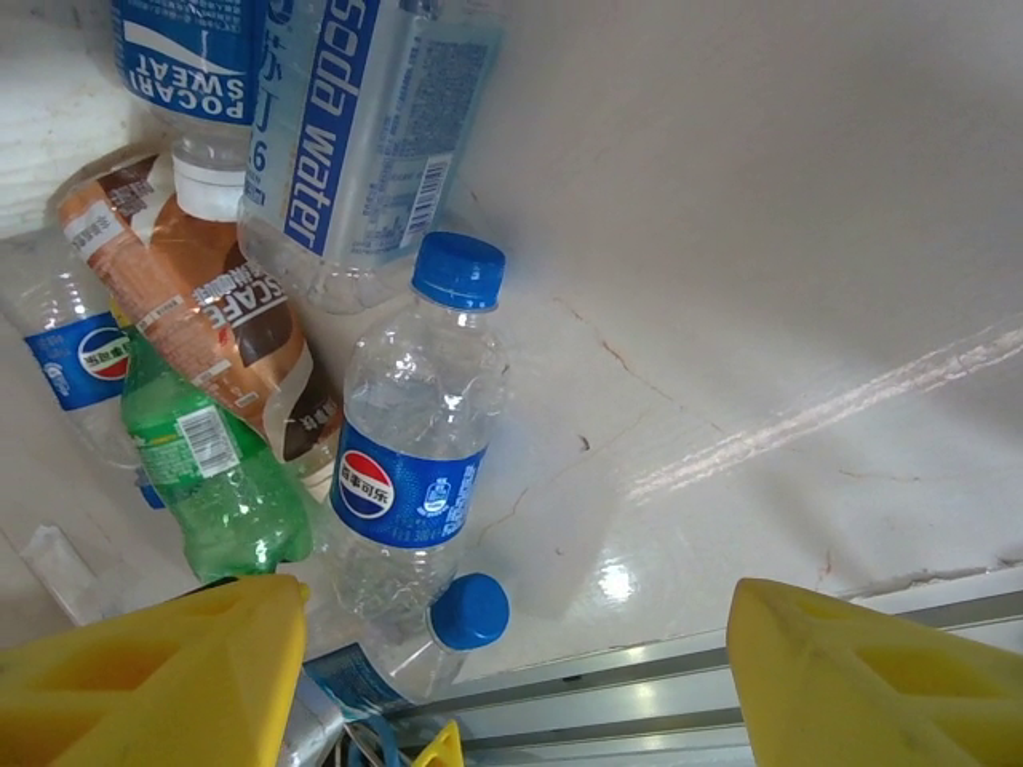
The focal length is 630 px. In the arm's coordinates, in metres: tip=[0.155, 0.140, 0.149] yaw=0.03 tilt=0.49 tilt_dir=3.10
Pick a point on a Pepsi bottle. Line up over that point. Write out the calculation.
Pepsi bottle: pixel (408, 464)
Going straight down, the gripper lands at: (715, 329)
Offset right in the image ≈ -0.089 m
Offset up in the image ≈ -0.049 m
Image right, in the arm's axes = (cos(yaw), sin(yaw)) = (cos(0.03), sin(0.03)) = (1.000, 0.030)
Image up, in the arm's axes = (-sin(yaw), cos(yaw)) = (-0.030, 1.000)
Move = offset right × image right + offset up × image up = -0.089 × (1.000, 0.030) + (-0.049) × (-0.030, 1.000) = (-0.088, -0.052) m
New position = tip + move = (0.155, 0.140) + (-0.088, -0.052) = (0.067, 0.088) m
Length of the move = √((-0.088)² + (-0.052)²) = 0.102 m
Lined up before the move (within 0.02 m)? 0.102 ≥ 0.02, so no
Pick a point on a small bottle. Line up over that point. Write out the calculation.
Small bottle: pixel (469, 611)
Going straight down, the gripper lands at: (715, 329)
Offset right in the image ≈ -0.077 m
Offset up in the image ≈ -0.128 m
Image right, in the arm's axes = (cos(yaw), sin(yaw)) = (cos(0.03), sin(0.03)) = (1.000, 0.030)
Image up, in the arm's axes = (-sin(yaw), cos(yaw)) = (-0.030, 1.000)
Move = offset right × image right + offset up × image up = -0.077 × (1.000, 0.030) + (-0.128) × (-0.030, 1.000) = (-0.073, -0.130) m
New position = tip + move = (0.155, 0.140) + (-0.073, -0.130) = (0.082, 0.010) m
Length of the move = √((-0.073)² + (-0.130)²) = 0.149 m
Lined up before the move (within 0.02 m)? 0.149 ≥ 0.02, so no
